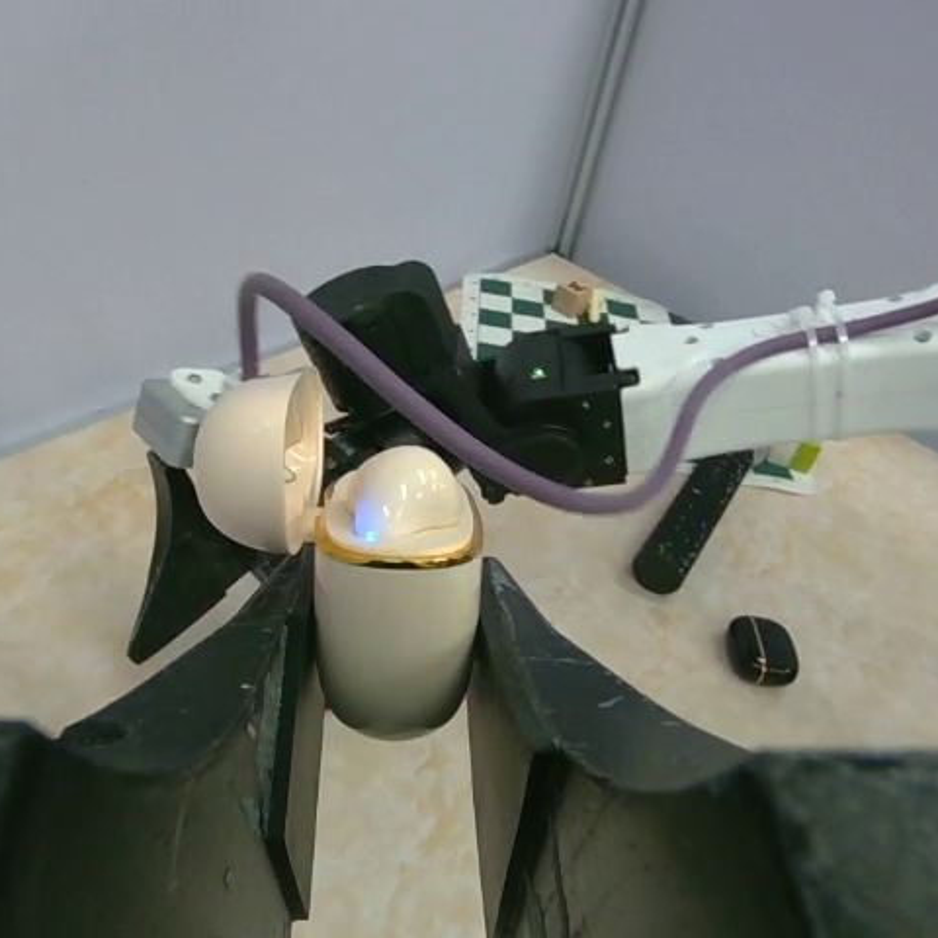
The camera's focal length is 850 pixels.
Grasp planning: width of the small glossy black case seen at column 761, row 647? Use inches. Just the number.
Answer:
1.9
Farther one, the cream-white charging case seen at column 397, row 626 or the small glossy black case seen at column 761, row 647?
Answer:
small glossy black case
